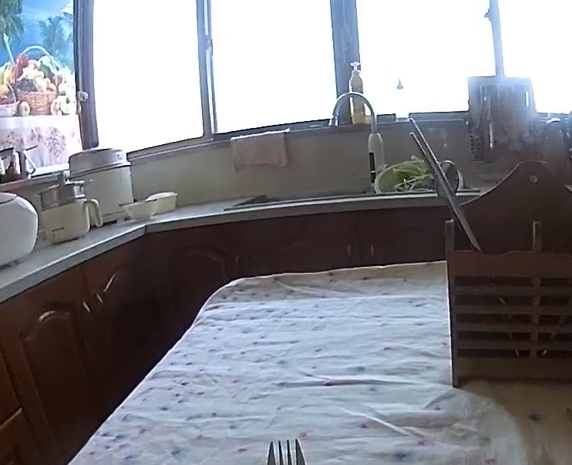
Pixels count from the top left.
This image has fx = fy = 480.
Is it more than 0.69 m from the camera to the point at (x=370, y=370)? no
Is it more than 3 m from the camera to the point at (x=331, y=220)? no
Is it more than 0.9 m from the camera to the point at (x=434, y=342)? no
